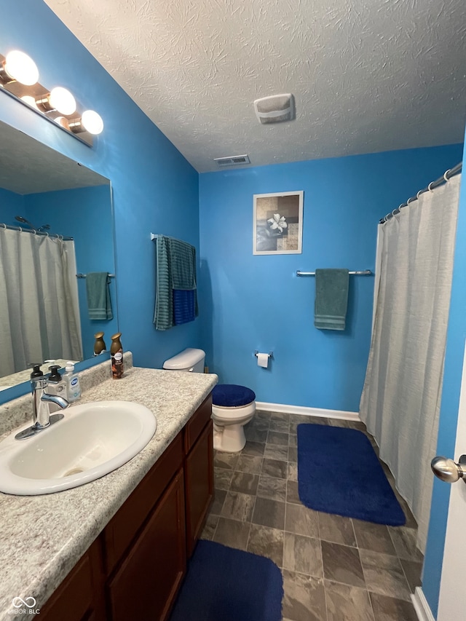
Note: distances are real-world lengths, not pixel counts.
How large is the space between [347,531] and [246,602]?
63 cm

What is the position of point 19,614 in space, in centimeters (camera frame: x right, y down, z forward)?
(-33, 46, 37)

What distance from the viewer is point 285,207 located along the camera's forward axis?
2281 millimetres

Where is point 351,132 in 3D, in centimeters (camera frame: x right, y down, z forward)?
(85, -129, 177)

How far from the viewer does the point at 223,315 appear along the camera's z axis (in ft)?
8.37

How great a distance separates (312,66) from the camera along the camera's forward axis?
124 cm

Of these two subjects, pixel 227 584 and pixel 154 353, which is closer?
pixel 227 584

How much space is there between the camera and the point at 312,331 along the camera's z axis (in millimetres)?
2352

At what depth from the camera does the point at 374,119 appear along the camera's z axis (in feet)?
5.34

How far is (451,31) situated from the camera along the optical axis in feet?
3.51

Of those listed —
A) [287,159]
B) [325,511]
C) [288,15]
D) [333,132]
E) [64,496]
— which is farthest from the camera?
[287,159]

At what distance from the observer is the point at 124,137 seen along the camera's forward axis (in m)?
1.43

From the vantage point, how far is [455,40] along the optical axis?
111 cm

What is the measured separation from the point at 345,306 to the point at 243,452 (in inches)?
58.5

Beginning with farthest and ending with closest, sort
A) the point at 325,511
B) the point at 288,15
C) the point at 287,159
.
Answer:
1. the point at 287,159
2. the point at 325,511
3. the point at 288,15

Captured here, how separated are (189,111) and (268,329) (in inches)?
71.6

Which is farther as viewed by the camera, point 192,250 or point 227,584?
point 192,250

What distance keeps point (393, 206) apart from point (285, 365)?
5.60ft

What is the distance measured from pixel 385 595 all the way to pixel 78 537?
136cm

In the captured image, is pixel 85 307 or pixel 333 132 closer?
pixel 85 307

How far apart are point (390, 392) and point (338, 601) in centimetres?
113

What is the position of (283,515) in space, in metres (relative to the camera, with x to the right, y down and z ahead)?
(0.29, 1.18, 1.42)

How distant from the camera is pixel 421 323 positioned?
1.32m
